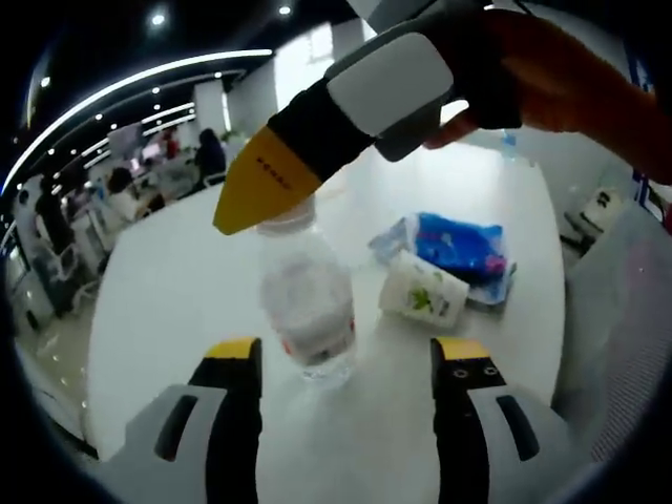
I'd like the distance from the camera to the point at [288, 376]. 18.6 cm
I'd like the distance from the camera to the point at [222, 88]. 383.8 cm
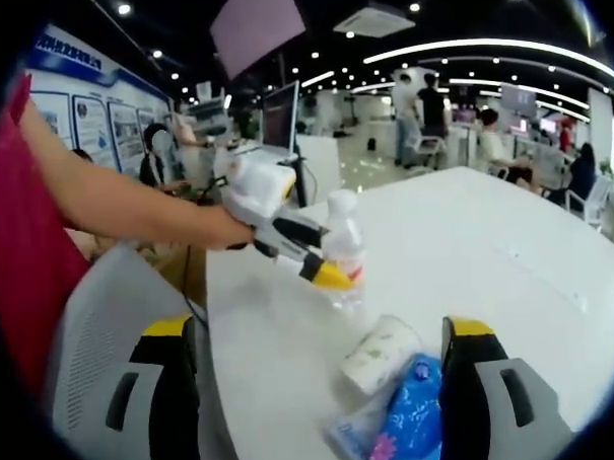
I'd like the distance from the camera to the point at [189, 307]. 30.3 cm
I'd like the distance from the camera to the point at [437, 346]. 21.6 cm
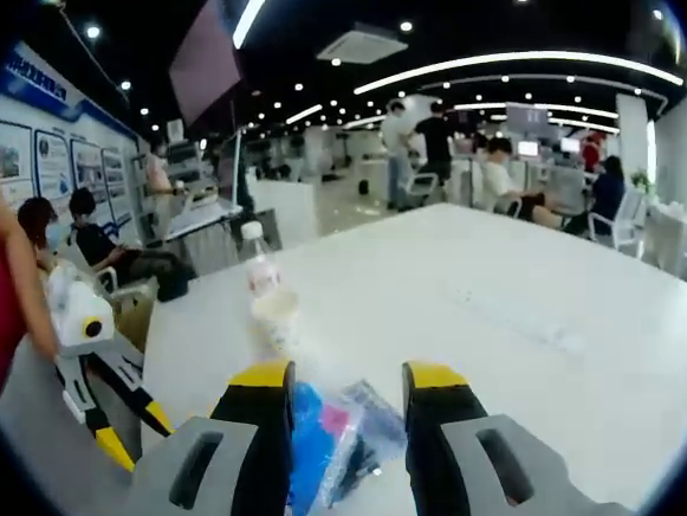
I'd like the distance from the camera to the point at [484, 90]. 373.5 cm
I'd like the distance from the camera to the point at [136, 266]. 129.0 cm
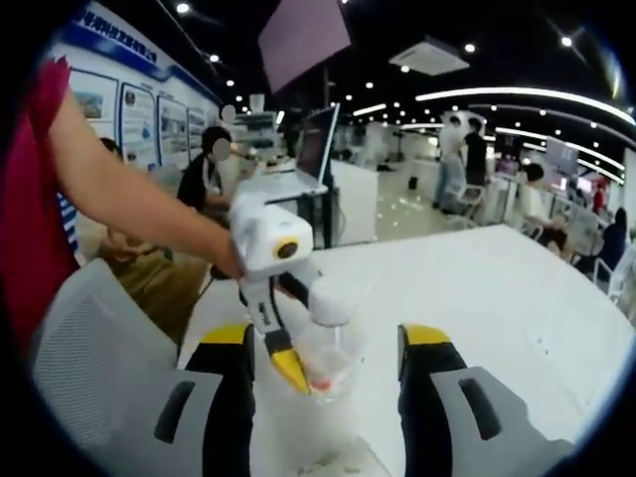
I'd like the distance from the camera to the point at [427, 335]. 8.5 cm
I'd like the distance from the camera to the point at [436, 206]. 324.0 cm
